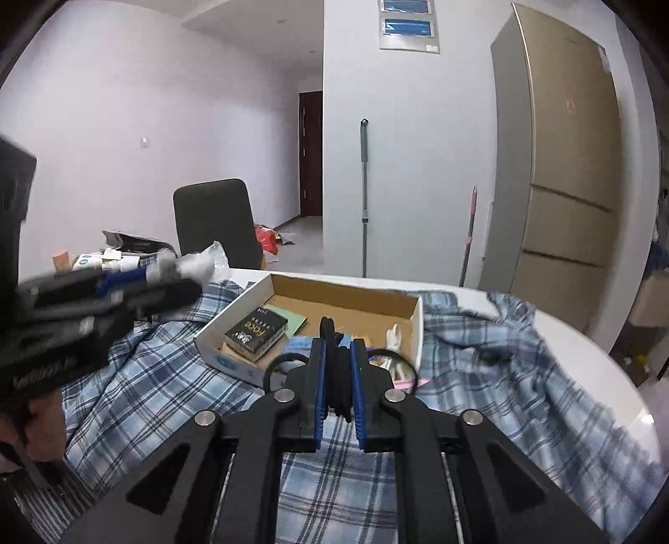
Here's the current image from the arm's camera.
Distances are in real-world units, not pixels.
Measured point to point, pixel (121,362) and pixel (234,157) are 103.8in apart.
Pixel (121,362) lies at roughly 9.7in from the camera.
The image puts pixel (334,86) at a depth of 43.9in.
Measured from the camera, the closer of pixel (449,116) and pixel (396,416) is pixel (396,416).
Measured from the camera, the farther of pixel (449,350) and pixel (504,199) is pixel (504,199).
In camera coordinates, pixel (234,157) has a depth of 92.7in.
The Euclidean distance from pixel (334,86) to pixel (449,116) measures 25.0in.
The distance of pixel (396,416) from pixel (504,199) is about 49.6in.
